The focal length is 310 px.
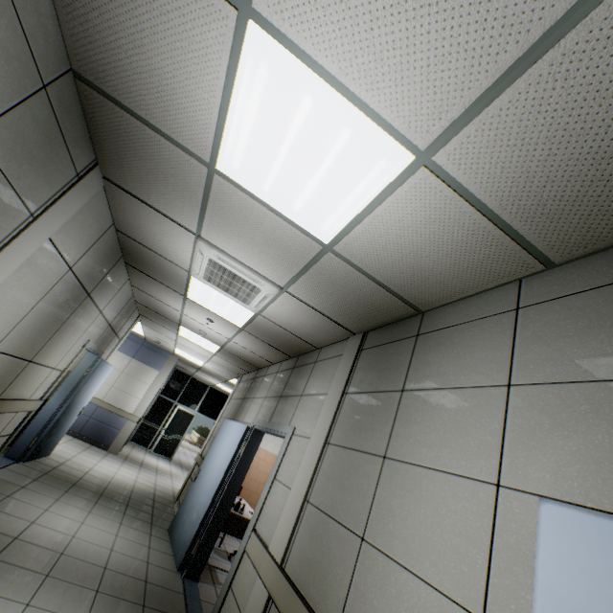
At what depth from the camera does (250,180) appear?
210cm

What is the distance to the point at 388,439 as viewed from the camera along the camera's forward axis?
84.8 inches

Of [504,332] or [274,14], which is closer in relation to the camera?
[274,14]

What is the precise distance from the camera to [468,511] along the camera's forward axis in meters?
1.43

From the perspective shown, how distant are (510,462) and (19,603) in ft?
12.9

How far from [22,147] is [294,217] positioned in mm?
1764

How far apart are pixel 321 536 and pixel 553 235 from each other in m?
2.42

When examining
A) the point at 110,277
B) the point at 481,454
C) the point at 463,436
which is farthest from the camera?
the point at 110,277

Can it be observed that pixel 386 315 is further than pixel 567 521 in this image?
Yes

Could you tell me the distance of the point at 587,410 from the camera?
124 cm

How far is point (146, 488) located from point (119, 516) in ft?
7.95

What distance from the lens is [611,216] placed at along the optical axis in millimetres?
1383

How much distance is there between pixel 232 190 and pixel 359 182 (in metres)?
1.00

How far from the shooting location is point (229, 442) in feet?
17.3

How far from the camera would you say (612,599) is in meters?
0.80

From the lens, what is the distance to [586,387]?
4.23ft

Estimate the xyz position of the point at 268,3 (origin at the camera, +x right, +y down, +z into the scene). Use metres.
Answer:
(-0.15, -1.22, 1.23)

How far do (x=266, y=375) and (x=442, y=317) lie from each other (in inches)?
174

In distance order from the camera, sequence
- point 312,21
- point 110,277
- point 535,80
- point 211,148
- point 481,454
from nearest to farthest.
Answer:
point 535,80, point 312,21, point 481,454, point 211,148, point 110,277

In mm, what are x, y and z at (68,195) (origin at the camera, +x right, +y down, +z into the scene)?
(-1976, -919, 2545)

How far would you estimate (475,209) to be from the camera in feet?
5.31

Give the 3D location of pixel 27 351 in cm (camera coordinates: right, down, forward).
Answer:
(-314, 50, 345)

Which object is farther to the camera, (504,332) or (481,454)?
(504,332)
